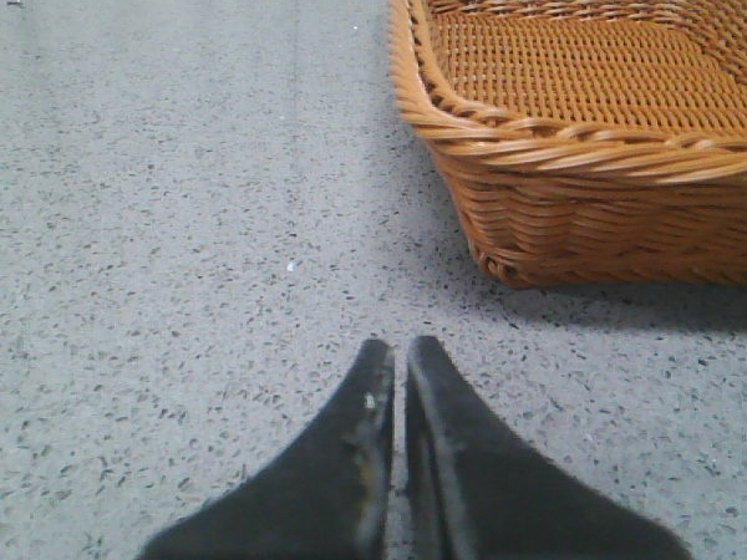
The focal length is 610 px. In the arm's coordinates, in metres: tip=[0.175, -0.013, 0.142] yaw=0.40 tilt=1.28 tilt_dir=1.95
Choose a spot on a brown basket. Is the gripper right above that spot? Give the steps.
Brown basket: pixel (601, 108)
Going straight down, the gripper lands at: (379, 516)
Gap right in the picture ≈ 0.107 m
Gap up in the picture ≈ 0.214 m
Picture right, in the arm's axes = (cos(yaw), sin(yaw)) = (cos(0.40), sin(0.40)) = (0.921, 0.389)
Picture up, in the arm's axes = (-sin(yaw), cos(yaw)) = (-0.389, 0.921)
Move = gap right · picture right + gap up · picture up = 0.107 · (0.921, 0.389) + 0.214 · (-0.389, 0.921) = (0.015, 0.239) m
New position = tip + move = (0.175, -0.013) + (0.015, 0.239) = (0.190, 0.226) m
Distance to move = √(0.015² + 0.239²) = 0.239 m
Lined up (within 0.02 m)? 0.239 ≥ 0.02, so no
